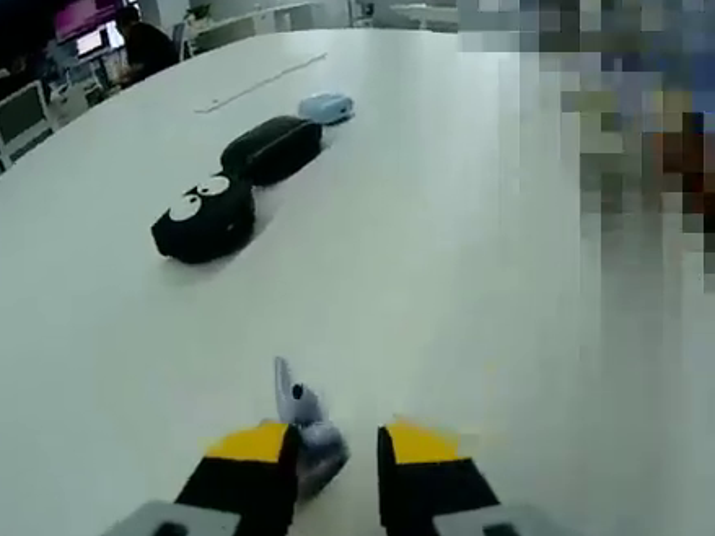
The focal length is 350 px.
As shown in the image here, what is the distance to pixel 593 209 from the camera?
20.9 centimetres

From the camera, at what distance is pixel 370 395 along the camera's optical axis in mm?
135

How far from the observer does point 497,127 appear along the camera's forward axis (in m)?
0.30

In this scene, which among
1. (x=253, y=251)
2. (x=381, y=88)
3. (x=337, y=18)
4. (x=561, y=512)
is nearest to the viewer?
(x=561, y=512)

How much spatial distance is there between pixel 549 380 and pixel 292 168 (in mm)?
227

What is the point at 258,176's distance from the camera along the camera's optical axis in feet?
0.79

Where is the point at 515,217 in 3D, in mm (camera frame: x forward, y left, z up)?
(206, -104, 32)

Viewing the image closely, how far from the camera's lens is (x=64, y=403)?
12.6 cm

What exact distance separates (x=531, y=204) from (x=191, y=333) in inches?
8.96

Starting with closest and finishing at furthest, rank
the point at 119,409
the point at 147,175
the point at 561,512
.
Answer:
the point at 561,512 → the point at 119,409 → the point at 147,175

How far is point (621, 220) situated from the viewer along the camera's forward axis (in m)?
0.20

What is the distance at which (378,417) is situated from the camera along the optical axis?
5.05 inches

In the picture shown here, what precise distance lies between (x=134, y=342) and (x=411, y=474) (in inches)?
6.13

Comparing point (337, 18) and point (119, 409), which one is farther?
point (337, 18)

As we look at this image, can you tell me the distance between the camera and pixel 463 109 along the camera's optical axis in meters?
0.33

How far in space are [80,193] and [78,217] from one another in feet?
0.22

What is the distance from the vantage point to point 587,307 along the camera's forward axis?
154mm

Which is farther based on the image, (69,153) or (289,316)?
(69,153)

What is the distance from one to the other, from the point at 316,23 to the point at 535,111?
497.4cm

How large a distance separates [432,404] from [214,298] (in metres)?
0.12

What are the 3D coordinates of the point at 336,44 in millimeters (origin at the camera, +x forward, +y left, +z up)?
(659, 40, 505)

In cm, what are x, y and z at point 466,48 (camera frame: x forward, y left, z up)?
(59.6, -24.0, 46.4)

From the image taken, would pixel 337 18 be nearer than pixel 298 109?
No
